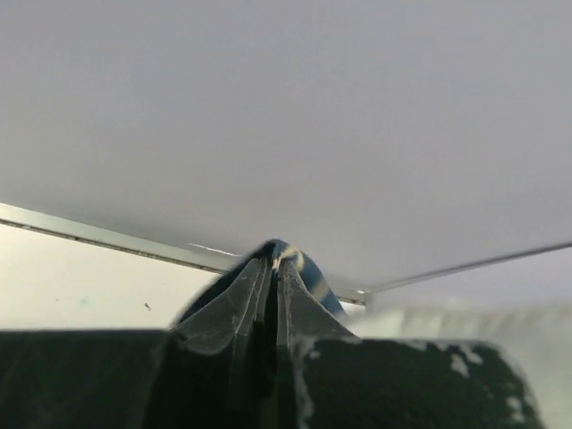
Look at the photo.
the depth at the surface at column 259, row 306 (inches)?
3.7 inches
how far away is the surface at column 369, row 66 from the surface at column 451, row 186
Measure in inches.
9.7 inches
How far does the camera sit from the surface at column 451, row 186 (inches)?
18.5 inches
